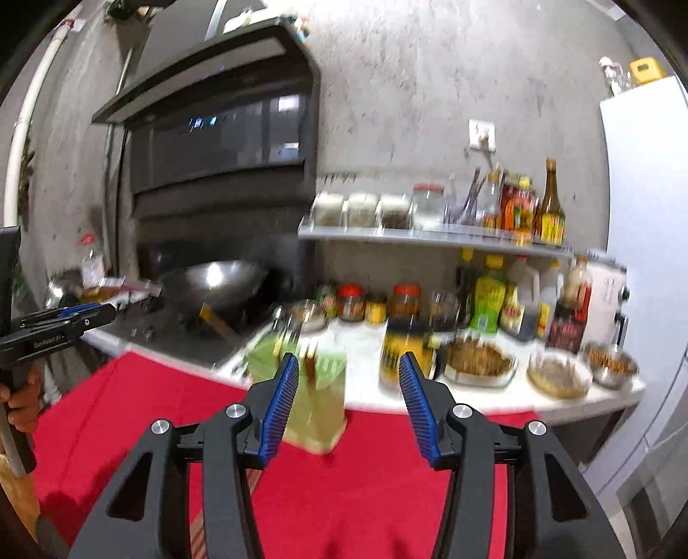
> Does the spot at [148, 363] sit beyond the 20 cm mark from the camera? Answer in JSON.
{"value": true}
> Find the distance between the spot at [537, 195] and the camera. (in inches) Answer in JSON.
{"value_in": 25.6}
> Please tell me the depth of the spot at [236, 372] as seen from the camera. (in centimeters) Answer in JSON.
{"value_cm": 54.4}
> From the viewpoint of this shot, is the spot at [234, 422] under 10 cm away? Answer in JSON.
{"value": true}
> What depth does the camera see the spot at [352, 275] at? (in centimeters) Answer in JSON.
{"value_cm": 84.8}
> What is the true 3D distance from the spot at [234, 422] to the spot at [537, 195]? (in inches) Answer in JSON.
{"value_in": 37.1}
